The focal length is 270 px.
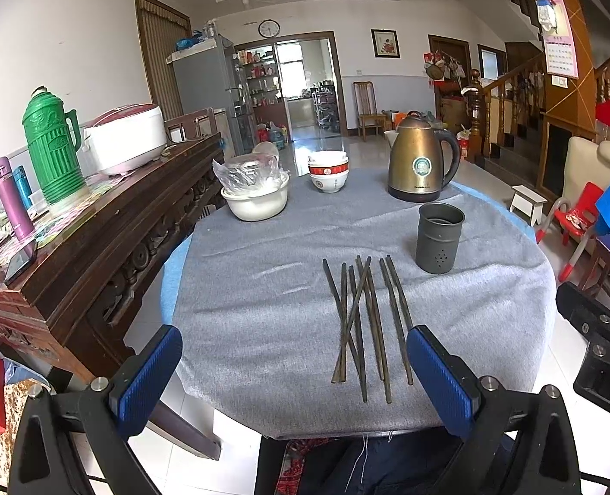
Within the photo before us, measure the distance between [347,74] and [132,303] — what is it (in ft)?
15.57

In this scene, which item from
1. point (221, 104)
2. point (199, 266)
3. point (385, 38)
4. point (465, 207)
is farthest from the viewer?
point (385, 38)

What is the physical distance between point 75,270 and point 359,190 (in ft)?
2.36

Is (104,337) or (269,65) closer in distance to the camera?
(104,337)

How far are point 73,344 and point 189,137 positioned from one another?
1.59m

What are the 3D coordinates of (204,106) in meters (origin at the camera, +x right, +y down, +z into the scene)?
(-1.114, -1.603, 2.526)

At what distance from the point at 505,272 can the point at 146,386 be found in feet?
1.70

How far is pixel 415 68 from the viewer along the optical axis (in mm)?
3721

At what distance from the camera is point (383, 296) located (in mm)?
391

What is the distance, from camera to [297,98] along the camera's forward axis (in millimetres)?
4424

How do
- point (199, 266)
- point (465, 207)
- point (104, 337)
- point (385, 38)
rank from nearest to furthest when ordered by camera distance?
point (104, 337) → point (199, 266) → point (465, 207) → point (385, 38)

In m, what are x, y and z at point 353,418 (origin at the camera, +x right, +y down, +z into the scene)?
(0.053, 0.180, 0.234)

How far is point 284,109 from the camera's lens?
416.8 cm

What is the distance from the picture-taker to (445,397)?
2.80 inches

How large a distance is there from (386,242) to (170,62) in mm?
3174

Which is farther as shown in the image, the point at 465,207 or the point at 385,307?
the point at 465,207

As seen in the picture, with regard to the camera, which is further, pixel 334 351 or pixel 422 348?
pixel 334 351

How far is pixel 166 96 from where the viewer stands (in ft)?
7.24

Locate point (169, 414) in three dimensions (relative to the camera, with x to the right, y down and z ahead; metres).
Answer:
(-0.313, 0.392, 0.470)

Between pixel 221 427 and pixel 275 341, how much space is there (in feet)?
2.22

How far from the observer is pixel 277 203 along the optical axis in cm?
66.0

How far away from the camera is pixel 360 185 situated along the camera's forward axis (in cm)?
79.1

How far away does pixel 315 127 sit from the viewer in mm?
4781
